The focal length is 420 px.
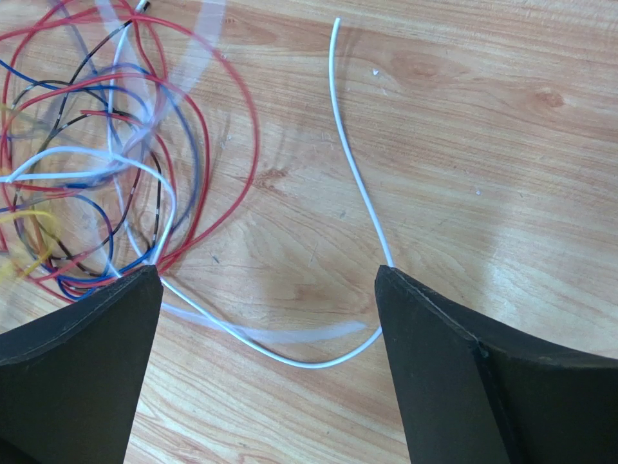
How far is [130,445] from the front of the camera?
0.208 meters

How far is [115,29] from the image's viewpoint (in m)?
0.199

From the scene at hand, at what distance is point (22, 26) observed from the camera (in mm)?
212

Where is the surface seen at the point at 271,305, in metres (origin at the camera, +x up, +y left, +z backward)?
(-0.033, 0.017, -0.187)

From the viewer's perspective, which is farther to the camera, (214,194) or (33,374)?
(214,194)

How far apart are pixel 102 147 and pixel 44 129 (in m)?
0.040

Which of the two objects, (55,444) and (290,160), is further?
(290,160)

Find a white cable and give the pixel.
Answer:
(356,174)

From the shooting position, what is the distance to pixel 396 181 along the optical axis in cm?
17.2

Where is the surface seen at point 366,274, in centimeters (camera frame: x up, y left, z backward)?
(-1.8, -2.4, -17.7)

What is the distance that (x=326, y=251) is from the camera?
180mm

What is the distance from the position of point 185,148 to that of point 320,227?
0.075 meters

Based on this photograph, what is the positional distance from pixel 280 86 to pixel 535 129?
0.101 metres

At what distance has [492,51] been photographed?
0.162 metres

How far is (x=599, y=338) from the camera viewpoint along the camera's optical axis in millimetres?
159

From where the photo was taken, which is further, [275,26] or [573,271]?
[275,26]

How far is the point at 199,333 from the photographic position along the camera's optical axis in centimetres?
19.6
